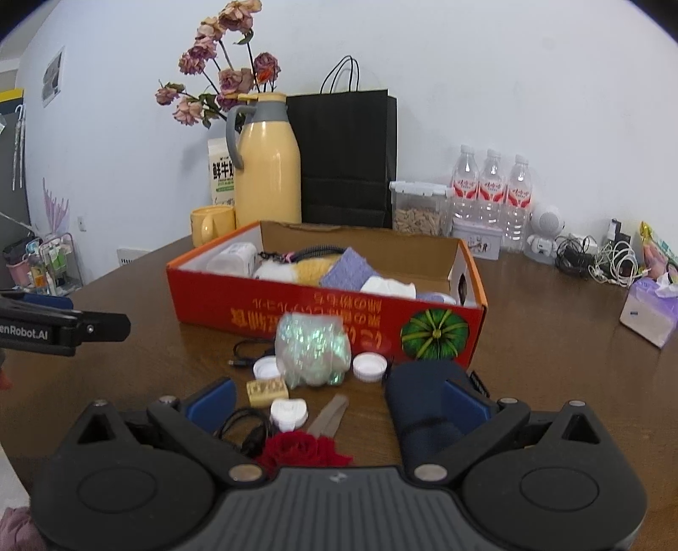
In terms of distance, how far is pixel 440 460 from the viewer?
60mm

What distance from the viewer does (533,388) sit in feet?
0.82

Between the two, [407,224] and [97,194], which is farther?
[97,194]

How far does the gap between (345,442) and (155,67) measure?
1.28 m

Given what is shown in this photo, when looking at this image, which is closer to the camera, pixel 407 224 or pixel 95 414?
pixel 95 414

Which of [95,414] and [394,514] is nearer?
[394,514]

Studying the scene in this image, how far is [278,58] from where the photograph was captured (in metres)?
0.64

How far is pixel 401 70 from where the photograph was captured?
575mm

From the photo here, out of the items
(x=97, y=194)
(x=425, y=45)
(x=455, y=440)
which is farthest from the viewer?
(x=97, y=194)

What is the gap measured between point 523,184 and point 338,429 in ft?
2.09

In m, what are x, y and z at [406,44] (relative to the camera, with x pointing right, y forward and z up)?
(0.155, 0.537, 0.612)

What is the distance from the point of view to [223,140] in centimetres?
64.5

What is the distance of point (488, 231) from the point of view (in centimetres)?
56.1

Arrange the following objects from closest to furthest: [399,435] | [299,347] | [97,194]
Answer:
1. [399,435]
2. [299,347]
3. [97,194]

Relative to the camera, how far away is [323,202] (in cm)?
67.4

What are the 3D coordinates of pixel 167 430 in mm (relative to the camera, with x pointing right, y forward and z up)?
(-44, 67, -32)

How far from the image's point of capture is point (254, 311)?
11.76 inches

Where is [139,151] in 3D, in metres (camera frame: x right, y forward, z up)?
(-0.763, 0.911, 0.588)

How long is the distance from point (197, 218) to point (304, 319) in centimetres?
44.6

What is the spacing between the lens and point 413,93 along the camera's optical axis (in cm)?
59.2

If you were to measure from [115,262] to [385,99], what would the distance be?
1.38 metres

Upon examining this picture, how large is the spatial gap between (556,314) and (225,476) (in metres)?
0.47

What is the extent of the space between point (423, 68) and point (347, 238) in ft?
1.60
